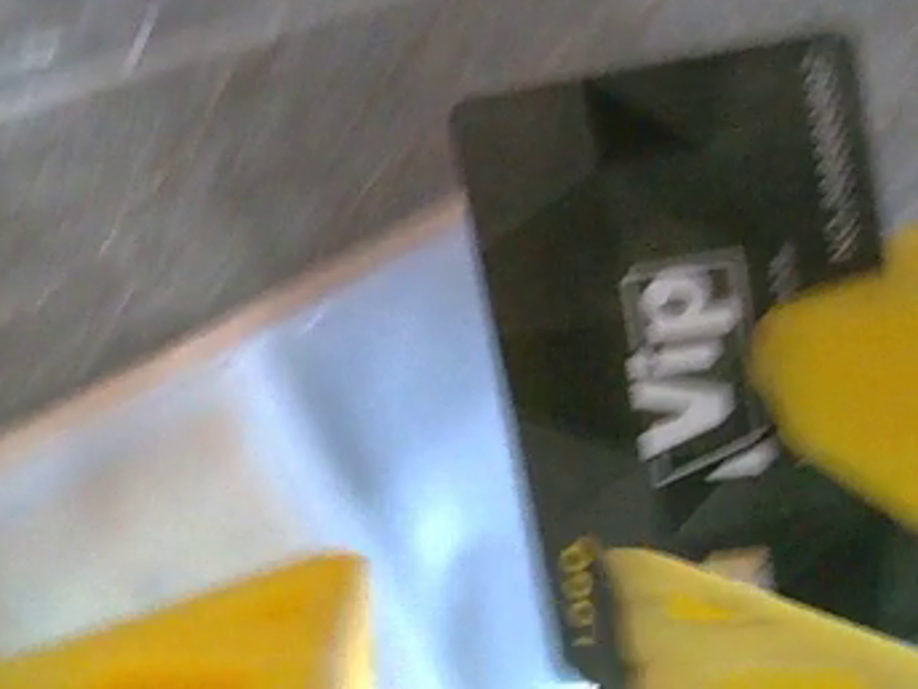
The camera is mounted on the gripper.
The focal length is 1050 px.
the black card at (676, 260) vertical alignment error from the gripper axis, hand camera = Up by 0.006 m.
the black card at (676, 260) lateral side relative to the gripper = Right.
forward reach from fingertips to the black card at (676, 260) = 0.056 m.
